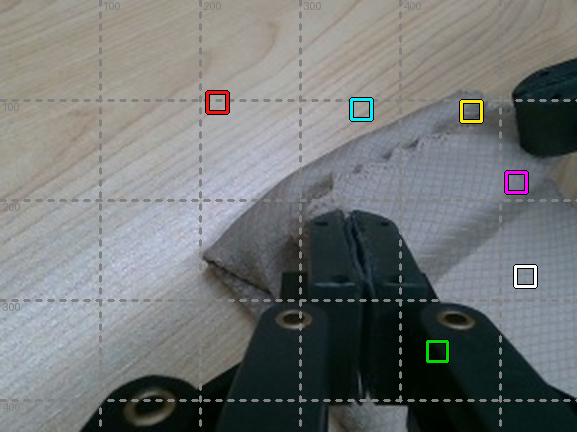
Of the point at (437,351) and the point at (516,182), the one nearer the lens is the point at (437,351).
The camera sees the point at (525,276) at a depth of 15.0 centimeters.
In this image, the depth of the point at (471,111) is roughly 15.2 centimeters.
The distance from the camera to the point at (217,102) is 15.8 centimeters.
